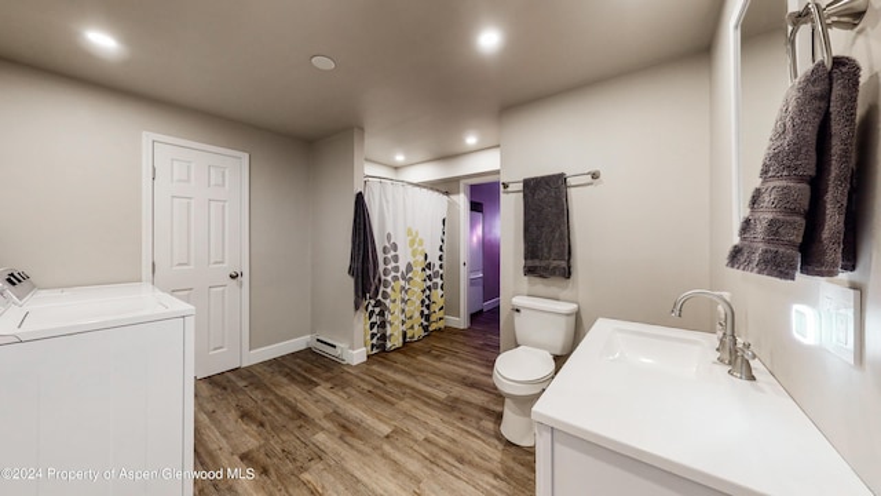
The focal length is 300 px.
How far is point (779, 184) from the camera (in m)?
0.53
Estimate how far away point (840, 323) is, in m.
0.56
